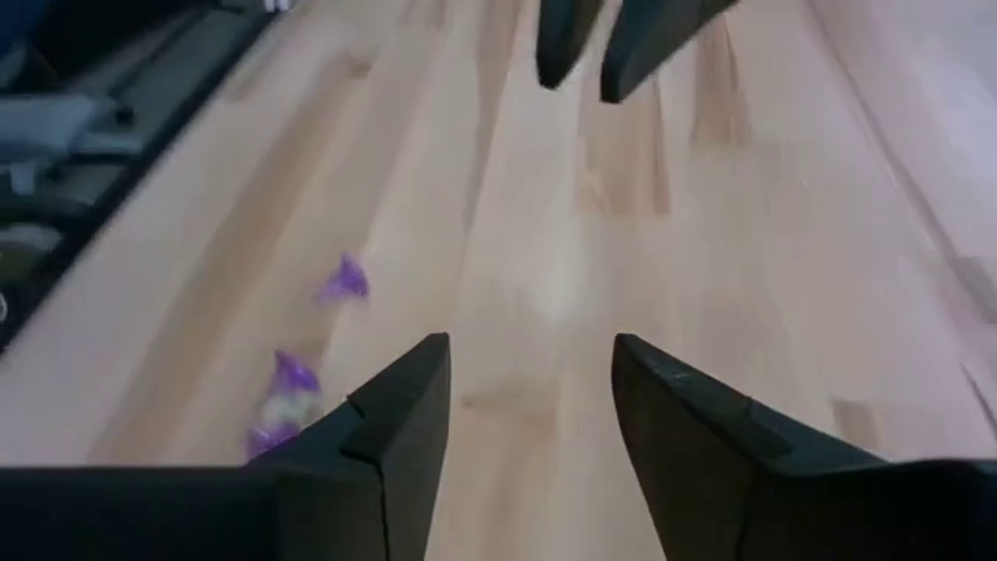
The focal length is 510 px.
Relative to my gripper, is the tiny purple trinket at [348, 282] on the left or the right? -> left
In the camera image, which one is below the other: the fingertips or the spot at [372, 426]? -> the spot at [372, 426]
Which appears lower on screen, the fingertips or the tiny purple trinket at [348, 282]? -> the fingertips
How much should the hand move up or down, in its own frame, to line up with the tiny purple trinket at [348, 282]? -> down 0.8in
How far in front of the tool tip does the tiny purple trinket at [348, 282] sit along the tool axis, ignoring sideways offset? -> 4.1in
